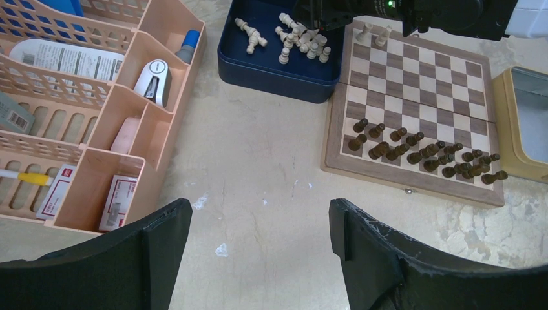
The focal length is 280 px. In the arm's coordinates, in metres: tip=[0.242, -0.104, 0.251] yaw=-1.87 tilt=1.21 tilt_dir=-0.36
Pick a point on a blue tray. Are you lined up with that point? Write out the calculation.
Blue tray: at (303, 80)
Going straight down, the gripper lands at: (244, 242)
Offset right in the image ≈ 0.072 m
Offset up in the image ≈ 0.220 m
Image right, in the arm's axes = (cos(yaw), sin(yaw)) = (cos(-1.87), sin(-1.87)) = (-0.295, -0.956)
Image up, in the arm's axes = (-sin(yaw), cos(yaw)) = (0.956, -0.295)
Move = offset right · image right + offset up · image up = 0.072 · (-0.295, -0.956) + 0.220 · (0.956, -0.295) = (0.189, -0.134) m
New position = tip + move = (0.242, -0.104) + (0.189, -0.134) = (0.431, -0.238) m
Distance to move = √(0.189² + (-0.134)²) = 0.232 m
Lined up (within 0.02 m)? 0.232 ≥ 0.02, so no
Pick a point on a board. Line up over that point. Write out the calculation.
Board: at (413, 85)
Going straight down, the gripper lands at: (244, 242)
Offset right in the image ≈ 0.272 m
Offset up in the image ≈ 0.254 m
Image right, in the arm's axes = (cos(yaw), sin(yaw)) = (cos(-1.87), sin(-1.87)) = (-0.295, -0.956)
Image up, in the arm's axes = (-sin(yaw), cos(yaw)) = (0.956, -0.295)
Move = offset right · image right + offset up · image up = 0.272 · (-0.295, -0.956) + 0.254 · (0.956, -0.295) = (0.163, -0.335) m
New position = tip + move = (0.242, -0.104) + (0.163, -0.335) = (0.405, -0.439) m
Distance to move = √(0.163² + (-0.335)²) = 0.373 m
Lined up to begin with (within 0.02 m)? 0.373 ≥ 0.02, so no
